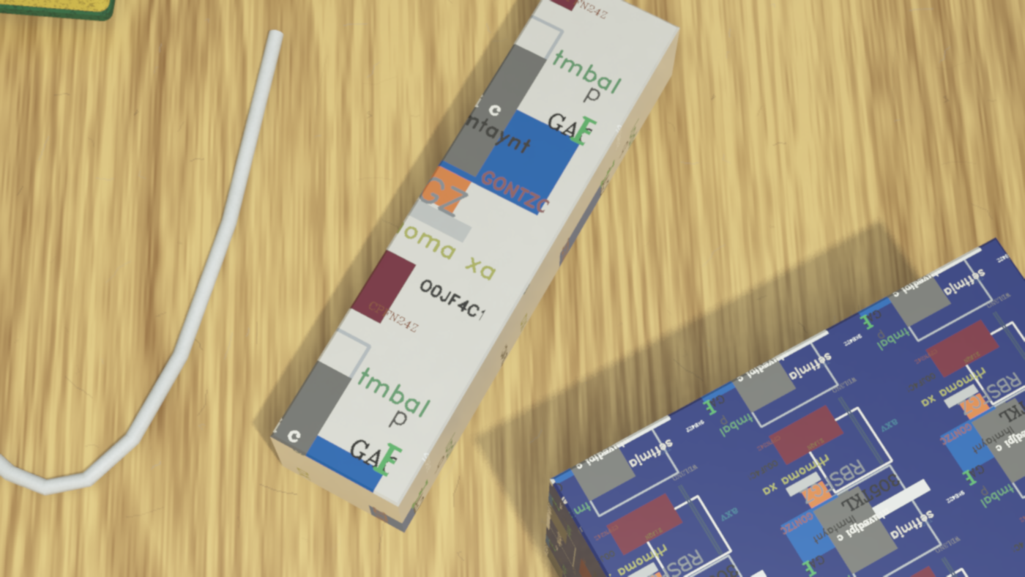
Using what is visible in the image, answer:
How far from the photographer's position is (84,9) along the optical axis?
65.8 centimetres

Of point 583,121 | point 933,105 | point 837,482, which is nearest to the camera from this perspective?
point 837,482

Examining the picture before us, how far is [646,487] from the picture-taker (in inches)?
20.21

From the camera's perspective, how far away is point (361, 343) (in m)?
0.59

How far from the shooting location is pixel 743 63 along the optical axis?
0.66m

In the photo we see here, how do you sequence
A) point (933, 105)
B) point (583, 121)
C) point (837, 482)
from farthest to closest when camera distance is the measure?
point (933, 105) → point (583, 121) → point (837, 482)

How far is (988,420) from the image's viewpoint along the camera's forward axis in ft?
1.71

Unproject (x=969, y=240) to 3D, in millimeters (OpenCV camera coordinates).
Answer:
(154, -16, 637)

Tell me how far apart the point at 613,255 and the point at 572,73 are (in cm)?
6.3

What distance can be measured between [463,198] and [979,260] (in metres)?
0.16

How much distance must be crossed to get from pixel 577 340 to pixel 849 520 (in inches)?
5.55

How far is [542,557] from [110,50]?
0.23 metres

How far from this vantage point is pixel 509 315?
1.935 ft

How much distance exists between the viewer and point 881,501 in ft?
1.68

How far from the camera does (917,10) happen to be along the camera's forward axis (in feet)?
2.19

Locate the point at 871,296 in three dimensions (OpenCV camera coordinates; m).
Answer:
(0.119, 0.003, 0.629)

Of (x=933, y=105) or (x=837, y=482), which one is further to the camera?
(x=933, y=105)

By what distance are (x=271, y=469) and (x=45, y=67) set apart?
0.549 ft

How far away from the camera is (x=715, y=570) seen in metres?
0.51

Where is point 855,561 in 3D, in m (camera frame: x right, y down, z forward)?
(0.092, 0.073, 0.506)

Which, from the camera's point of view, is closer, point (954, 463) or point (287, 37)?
point (954, 463)

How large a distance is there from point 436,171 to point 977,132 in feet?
0.62
